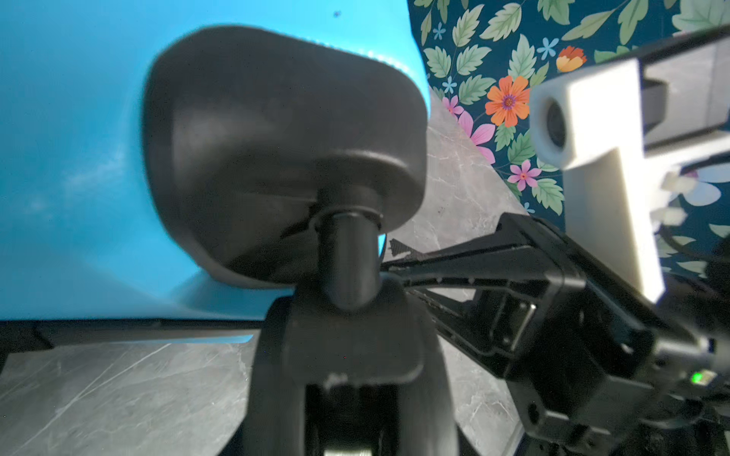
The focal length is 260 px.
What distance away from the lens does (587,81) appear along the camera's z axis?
87 mm

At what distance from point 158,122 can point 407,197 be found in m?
0.056

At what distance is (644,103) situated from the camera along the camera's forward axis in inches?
3.55

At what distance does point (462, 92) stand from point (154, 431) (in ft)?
2.168

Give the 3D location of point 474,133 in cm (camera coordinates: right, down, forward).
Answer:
(25.7, -19.0, 54.1)

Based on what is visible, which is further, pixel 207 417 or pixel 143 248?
pixel 207 417

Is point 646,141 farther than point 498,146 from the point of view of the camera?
No

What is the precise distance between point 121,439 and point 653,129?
379 millimetres

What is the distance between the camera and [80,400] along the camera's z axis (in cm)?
20.9

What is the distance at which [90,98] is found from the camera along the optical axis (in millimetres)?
50

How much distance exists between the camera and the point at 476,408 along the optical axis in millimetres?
325

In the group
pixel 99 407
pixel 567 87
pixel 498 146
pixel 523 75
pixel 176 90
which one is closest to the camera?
pixel 176 90

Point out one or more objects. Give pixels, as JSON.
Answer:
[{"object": "black spinner wheel", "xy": [347, 276]}]

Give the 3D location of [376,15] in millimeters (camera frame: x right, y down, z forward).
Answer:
(5, -49, 62)

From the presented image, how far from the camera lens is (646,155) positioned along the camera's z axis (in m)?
0.096

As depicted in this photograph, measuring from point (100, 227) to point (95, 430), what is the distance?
0.262 metres

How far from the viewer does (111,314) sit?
0.081 meters

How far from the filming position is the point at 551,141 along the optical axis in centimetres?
10.1
